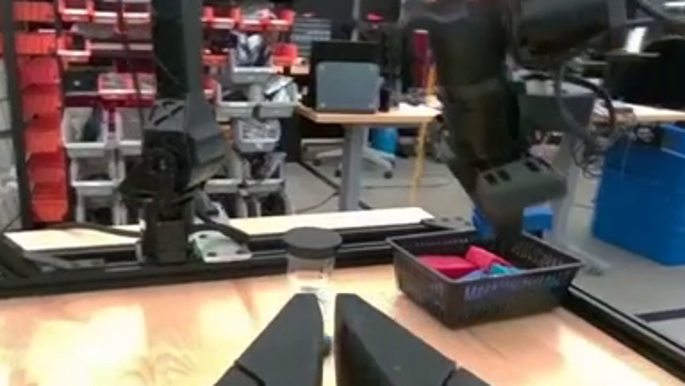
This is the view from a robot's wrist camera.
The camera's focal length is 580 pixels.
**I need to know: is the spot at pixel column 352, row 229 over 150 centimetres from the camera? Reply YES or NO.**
NO

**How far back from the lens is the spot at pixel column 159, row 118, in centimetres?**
The depth is 52.5 centimetres.

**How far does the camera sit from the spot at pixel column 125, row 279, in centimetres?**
Its depth is about 54.6 centimetres.

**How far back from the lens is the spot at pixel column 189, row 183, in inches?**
Approximately 21.3 inches.

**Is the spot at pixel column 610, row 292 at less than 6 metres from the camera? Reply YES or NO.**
YES

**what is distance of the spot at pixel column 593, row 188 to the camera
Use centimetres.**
Depth: 370.6 centimetres.

